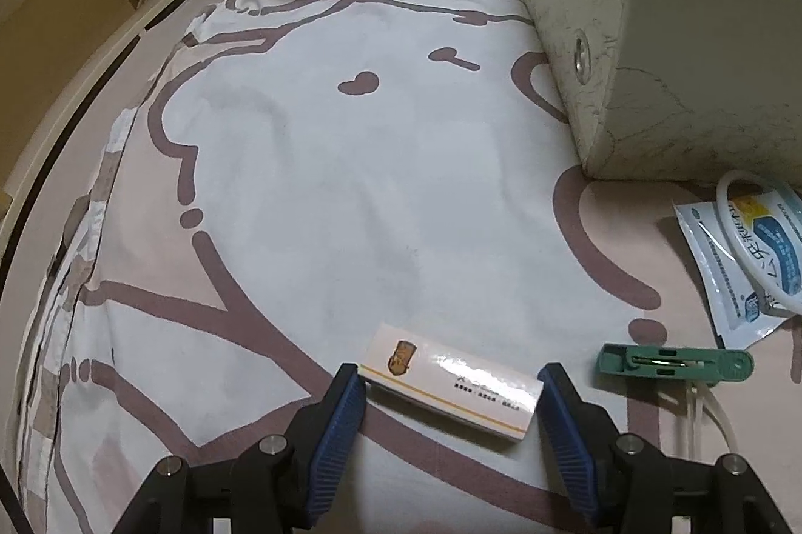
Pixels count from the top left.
<question>will need to grip the small white carton at (448, 387), how wide is it</question>
<answer>about 2.0 centimeters</answer>
<question>Quick question, how long is the small white carton at (448, 387)?</question>
<answer>about 5.6 centimeters</answer>
<question>From where the camera stands, is the patterned bedspread at (329, 178) or the cream storage box marked SHOES at (724, 74) closer?</question>
<answer>the cream storage box marked SHOES</answer>
<question>How far is the small white carton at (448, 387) from where the picture was taken?</question>
<answer>about 10.9 centimeters</answer>
<question>Along the viewing direction, how far away is the green clip at (673, 365)?</question>
<answer>about 10.0 centimeters</answer>
